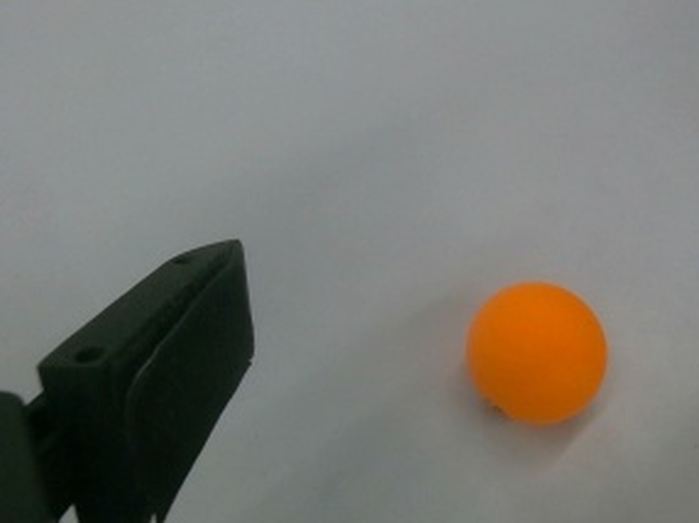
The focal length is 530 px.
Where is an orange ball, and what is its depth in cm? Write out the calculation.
Location: (536, 340)
Edge pixels: (537, 284), (537, 424)
Span in the image = 424 − 284 = 140 px
Physical span ≈ 3.8 cm
Distance from the camera = focal length × physical span / span in the image = 530 × 3.8 / 140 = 14.4 cm
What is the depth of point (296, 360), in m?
0.168
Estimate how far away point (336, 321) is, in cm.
17.7
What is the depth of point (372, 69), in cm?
25.2
